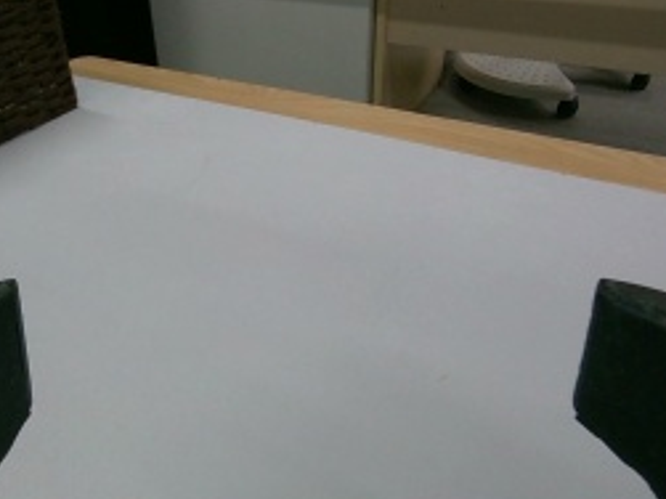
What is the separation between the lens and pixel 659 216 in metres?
0.39

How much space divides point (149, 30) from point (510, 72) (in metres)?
1.09

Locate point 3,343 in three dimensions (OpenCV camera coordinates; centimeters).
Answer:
(-4.8, 1.4, 7.7)

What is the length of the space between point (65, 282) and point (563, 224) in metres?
0.31

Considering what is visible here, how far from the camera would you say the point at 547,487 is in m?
0.24

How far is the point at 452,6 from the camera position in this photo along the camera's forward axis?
56.57 inches

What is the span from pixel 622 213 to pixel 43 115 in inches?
18.70

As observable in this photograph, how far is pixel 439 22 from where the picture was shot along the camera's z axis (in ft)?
4.82

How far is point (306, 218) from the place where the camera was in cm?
39.1

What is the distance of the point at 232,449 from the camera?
249mm

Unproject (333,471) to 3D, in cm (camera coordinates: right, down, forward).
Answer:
(0.0, 9.3, 24.3)

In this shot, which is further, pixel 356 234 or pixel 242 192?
pixel 242 192

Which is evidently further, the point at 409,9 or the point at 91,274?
the point at 409,9

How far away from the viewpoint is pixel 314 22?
1548 mm

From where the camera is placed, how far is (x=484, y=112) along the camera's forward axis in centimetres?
190.2

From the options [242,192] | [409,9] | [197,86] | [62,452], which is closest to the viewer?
[62,452]

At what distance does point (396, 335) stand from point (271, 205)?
0.14 meters

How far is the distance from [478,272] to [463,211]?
63mm

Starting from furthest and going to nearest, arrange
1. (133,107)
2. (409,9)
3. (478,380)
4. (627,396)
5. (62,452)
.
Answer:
1. (409,9)
2. (133,107)
3. (478,380)
4. (62,452)
5. (627,396)

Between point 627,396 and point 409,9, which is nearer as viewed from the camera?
point 627,396

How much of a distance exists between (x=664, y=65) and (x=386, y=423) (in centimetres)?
133.6

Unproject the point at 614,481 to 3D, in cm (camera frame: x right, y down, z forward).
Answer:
(11.1, 9.3, 24.5)

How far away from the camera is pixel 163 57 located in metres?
1.79
